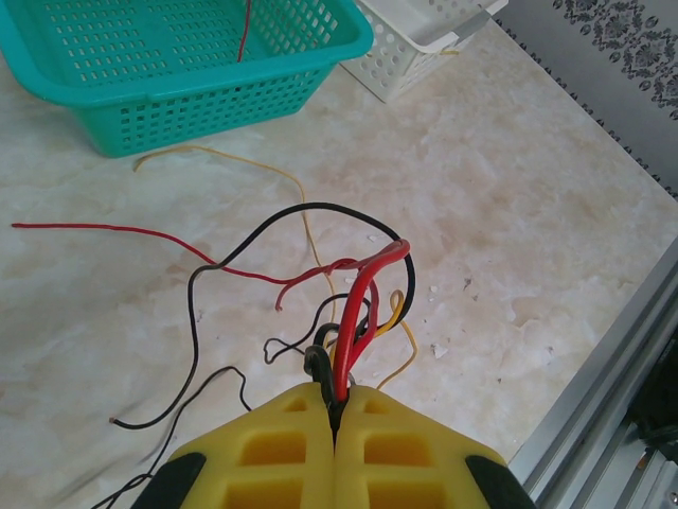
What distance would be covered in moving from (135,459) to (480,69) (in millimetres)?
588

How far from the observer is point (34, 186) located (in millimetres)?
313

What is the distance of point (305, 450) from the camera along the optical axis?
7.0 centimetres

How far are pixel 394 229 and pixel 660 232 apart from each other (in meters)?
0.380

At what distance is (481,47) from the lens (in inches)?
23.20

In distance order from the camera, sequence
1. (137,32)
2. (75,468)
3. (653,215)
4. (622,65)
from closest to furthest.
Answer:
1. (75,468)
2. (137,32)
3. (653,215)
4. (622,65)

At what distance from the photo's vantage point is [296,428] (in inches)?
2.86

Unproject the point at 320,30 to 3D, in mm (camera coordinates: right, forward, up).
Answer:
(-11, 382, 210)

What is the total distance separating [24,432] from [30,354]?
4.7 cm

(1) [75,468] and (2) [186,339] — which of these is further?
(2) [186,339]

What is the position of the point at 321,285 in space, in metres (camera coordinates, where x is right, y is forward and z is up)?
(-0.009, 0.349, -0.023)

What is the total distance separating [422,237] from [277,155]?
15.9 centimetres

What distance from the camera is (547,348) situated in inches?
15.39

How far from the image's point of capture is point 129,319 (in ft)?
0.961

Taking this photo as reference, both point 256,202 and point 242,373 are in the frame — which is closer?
point 242,373

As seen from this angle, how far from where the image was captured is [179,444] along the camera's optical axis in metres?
0.269

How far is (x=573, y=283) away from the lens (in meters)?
0.439
